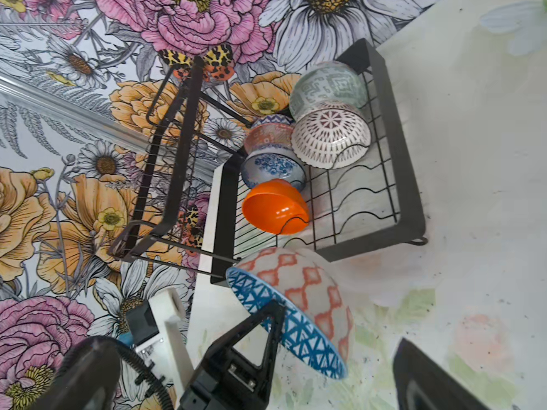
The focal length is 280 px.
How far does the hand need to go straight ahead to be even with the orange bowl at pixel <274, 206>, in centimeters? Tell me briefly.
The orange bowl is 35.7 cm ahead.
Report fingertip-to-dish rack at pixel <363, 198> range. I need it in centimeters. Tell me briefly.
Close to 33.1 cm.
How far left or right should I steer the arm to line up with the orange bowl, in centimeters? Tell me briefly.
3.0 cm to the right.
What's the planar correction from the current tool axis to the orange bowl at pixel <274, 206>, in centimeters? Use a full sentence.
The gripper should go 3.0 cm to the right and 14.3 cm down.
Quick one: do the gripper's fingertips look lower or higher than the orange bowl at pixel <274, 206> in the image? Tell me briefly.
In the image, the gripper's fingertips appear lower than the orange bowl at pixel <274, 206>.
